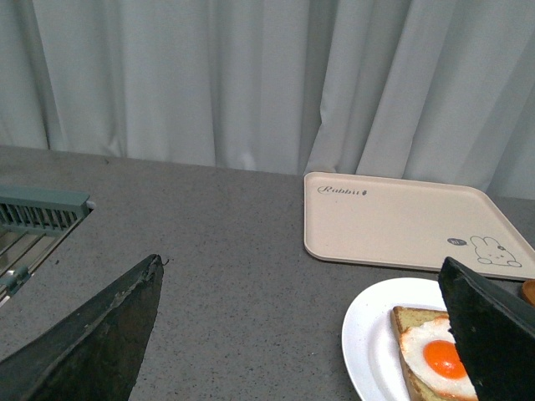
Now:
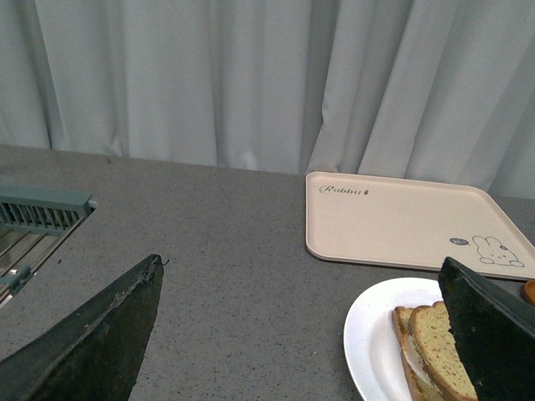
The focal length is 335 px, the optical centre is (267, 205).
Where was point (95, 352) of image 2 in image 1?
on the gripper
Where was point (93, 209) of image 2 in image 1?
[91, 209]
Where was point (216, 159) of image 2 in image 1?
[215, 159]
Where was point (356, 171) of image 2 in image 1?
[354, 172]
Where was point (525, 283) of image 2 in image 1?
[523, 283]
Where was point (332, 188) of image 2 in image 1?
[330, 188]
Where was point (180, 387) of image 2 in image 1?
[178, 387]
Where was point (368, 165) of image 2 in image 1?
[366, 166]
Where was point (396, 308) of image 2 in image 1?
[394, 308]
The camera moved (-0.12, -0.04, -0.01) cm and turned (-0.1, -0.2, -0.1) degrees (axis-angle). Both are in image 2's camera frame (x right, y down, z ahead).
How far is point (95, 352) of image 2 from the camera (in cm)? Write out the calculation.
Match in image 1: it moves with the camera, so can't triangulate
Depth by eye ≈ 6.7 cm
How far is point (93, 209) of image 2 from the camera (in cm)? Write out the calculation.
Match in image 1: (91, 209)
Lens distortion: small
With the camera's turn undone = (91, 209) rotated by (0.1, 0.2, 0.1) degrees = (92, 208)
Shift in x = 92 - 93 = -1 px, too small to triangulate
Depth by eye ≈ 61.5 cm
